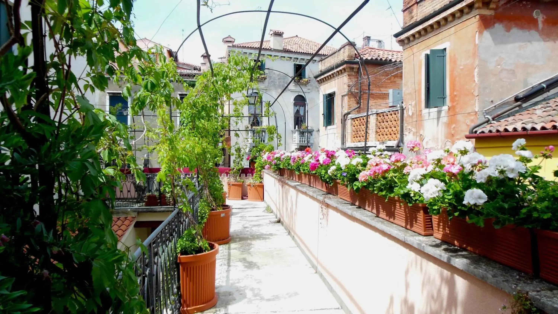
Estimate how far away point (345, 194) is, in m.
4.63
